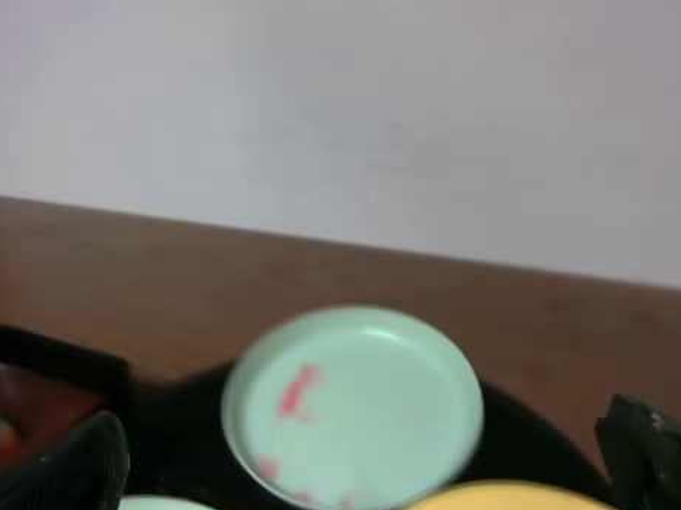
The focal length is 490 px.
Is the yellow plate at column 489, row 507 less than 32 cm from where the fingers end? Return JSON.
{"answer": true}
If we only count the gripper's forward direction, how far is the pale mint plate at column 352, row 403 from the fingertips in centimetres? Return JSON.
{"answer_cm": 22.5}
